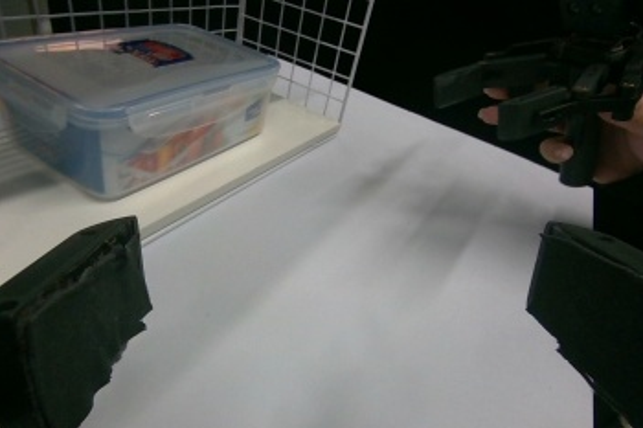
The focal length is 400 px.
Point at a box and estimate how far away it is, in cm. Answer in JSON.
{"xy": [129, 101], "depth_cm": 23.4}
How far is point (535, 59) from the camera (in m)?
0.293
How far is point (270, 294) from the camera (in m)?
0.249
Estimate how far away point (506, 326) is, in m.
0.267
